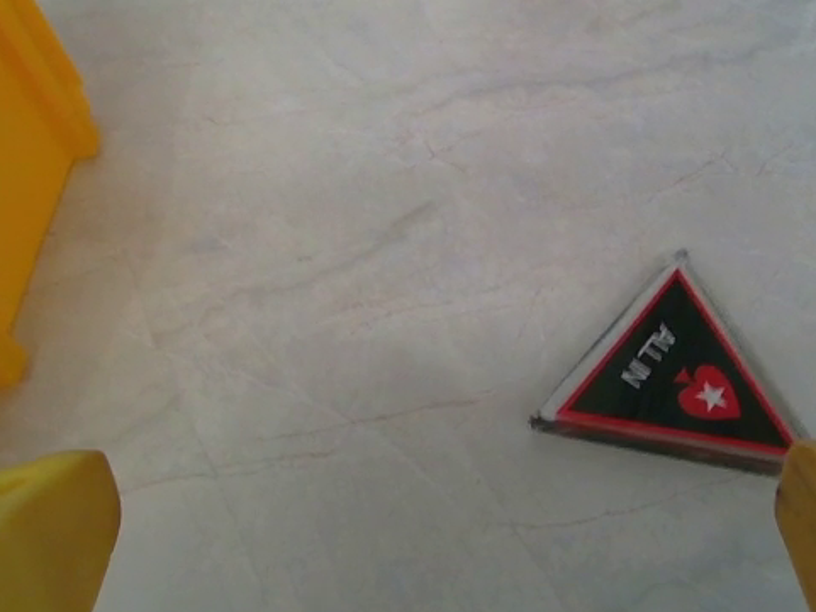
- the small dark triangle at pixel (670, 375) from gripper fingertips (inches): 3.9
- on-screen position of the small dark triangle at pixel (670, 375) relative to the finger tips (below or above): above
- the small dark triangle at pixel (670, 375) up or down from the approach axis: down
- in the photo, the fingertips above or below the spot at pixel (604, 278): below
